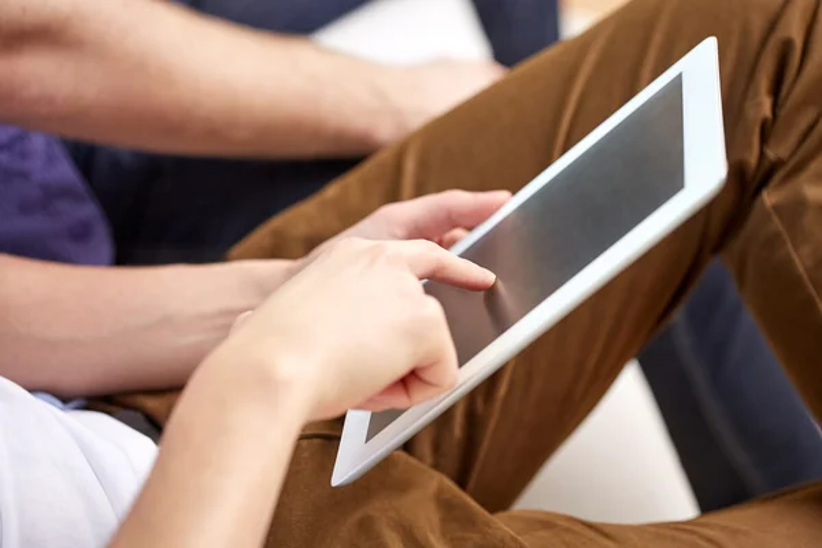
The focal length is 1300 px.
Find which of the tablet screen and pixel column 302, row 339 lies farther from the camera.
Of the tablet screen and pixel column 302, row 339, the one with the larger depth is the tablet screen.
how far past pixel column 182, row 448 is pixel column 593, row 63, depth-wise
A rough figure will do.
The camera's distance to pixel column 593, row 63 is greater than its distance to pixel column 182, row 448 by 11 inches.
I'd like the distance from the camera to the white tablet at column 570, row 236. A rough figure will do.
The camera is separated from the white tablet at column 570, row 236 by 29 inches.
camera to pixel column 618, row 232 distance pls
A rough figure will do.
The distance between the lens and pixel column 618, row 232 is 28 inches.
